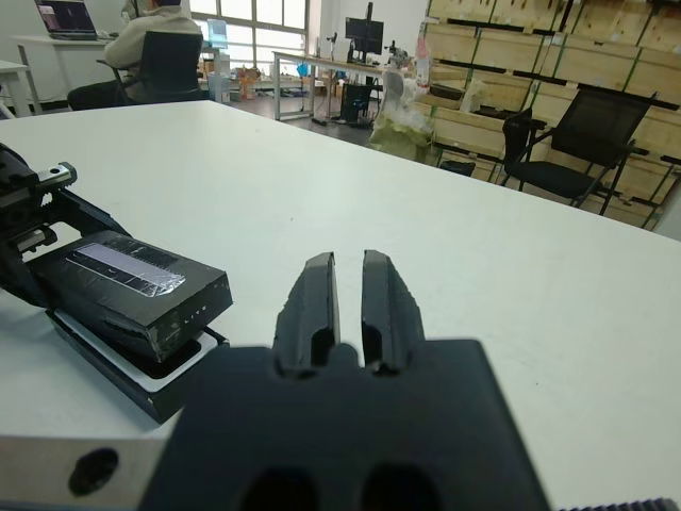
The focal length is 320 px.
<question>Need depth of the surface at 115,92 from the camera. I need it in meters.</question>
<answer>2.028 m.</answer>
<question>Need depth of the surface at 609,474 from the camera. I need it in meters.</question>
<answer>0.169 m.</answer>
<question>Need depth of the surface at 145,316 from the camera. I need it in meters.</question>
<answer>0.157 m.</answer>
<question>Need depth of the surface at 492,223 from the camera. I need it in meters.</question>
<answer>0.436 m.</answer>
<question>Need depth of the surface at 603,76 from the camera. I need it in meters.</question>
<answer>2.094 m.</answer>
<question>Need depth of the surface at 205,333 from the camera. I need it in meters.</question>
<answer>0.190 m.</answer>
